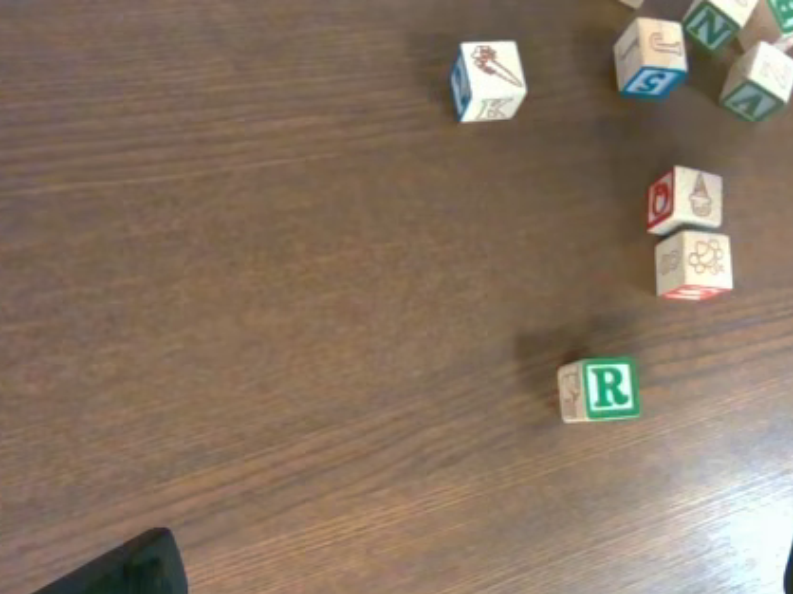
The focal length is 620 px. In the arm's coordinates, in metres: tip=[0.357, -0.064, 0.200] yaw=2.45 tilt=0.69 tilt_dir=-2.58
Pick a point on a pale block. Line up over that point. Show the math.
Pale block: pixel (490, 92)
Going straight down, the gripper lands at: (376, 493)
Error right in the image ≈ 0.047 m
Error up in the image ≈ 0.201 m
Image right, in the arm's axes = (cos(yaw), sin(yaw)) = (cos(2.45), sin(2.45)) = (-0.770, 0.638)
Image up, in the arm's axes = (-sin(yaw), cos(yaw)) = (-0.638, -0.770)
Move = error right * image right + error up * image up = 0.047 * (-0.770, 0.638) + 0.201 * (-0.638, -0.770) = (-0.164, -0.125) m
New position = tip + move = (0.357, -0.064) + (-0.164, -0.125) = (0.193, -0.189) m
Length of the move = sqrt((-0.164)^2 + (-0.125)^2) = 0.206 m
Lined up before moving (within 0.02 m)? 0.206 >= 0.02, so no
